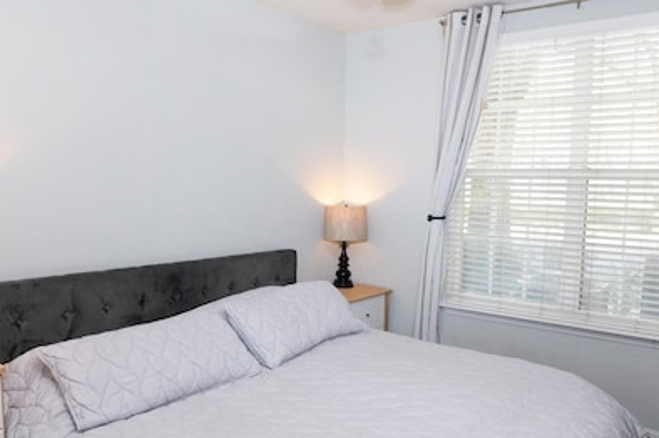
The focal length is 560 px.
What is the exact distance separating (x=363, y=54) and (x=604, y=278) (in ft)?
7.27

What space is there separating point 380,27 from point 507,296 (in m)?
2.02

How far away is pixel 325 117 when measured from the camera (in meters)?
3.98

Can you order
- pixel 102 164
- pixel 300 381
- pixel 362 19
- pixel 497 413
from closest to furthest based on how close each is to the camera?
pixel 497 413, pixel 300 381, pixel 102 164, pixel 362 19

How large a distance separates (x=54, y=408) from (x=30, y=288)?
63 centimetres

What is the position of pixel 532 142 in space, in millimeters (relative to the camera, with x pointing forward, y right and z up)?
(3308, 1227, 456)

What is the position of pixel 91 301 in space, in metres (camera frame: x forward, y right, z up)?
(2.60, -1.08, -0.38)

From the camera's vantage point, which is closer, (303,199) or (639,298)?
(639,298)

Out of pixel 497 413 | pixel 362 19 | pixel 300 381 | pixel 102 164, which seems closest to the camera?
pixel 497 413

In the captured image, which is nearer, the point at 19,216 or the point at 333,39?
the point at 19,216

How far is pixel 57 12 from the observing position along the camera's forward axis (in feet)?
8.52

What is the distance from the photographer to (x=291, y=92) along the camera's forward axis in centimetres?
372

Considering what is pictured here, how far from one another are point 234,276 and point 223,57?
126 centimetres

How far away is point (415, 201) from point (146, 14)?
6.51 feet

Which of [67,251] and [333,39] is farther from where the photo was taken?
[333,39]

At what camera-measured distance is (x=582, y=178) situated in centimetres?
313

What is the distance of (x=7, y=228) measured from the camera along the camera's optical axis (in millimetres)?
2462

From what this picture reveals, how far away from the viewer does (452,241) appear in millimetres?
3666

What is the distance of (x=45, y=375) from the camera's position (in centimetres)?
210

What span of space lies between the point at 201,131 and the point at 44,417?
5.63 feet

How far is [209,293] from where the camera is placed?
311 centimetres

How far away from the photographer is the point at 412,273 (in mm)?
3870

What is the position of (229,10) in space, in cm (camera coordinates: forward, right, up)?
(330, -56, 119)
